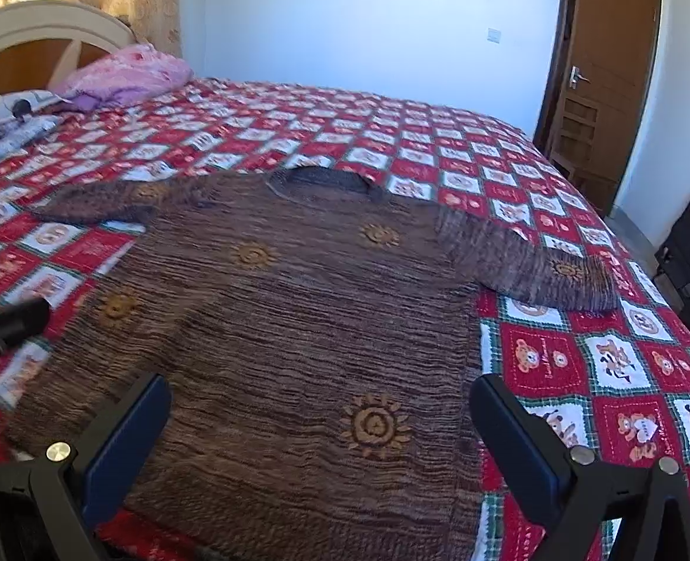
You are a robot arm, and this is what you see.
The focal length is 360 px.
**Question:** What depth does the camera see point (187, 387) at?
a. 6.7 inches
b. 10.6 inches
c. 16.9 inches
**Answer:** b

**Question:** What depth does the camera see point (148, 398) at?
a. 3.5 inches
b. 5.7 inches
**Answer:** a

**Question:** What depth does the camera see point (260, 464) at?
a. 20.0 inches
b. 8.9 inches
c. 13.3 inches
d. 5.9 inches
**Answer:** b

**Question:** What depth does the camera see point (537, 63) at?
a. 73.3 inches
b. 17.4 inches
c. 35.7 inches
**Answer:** a

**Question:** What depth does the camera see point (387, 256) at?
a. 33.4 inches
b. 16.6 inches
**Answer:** b

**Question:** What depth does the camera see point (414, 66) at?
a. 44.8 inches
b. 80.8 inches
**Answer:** b

